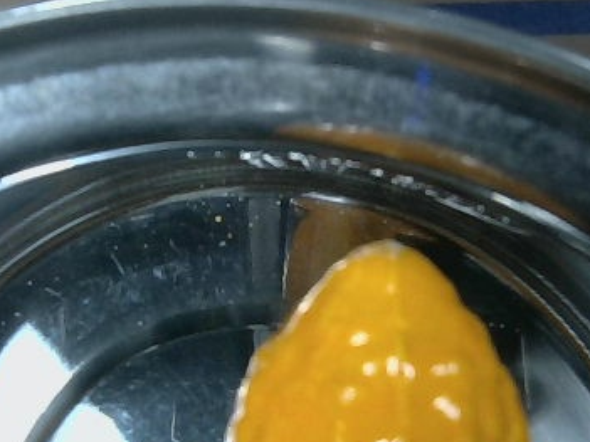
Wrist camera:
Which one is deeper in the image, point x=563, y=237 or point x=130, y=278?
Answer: Farther: point x=130, y=278
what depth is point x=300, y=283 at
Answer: Around 175 mm.
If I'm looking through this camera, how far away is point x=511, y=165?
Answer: Somewhere near 105 mm.
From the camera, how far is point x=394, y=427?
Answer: It's roughly 112 mm from the lens.
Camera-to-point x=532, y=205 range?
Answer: 108 mm from the camera.
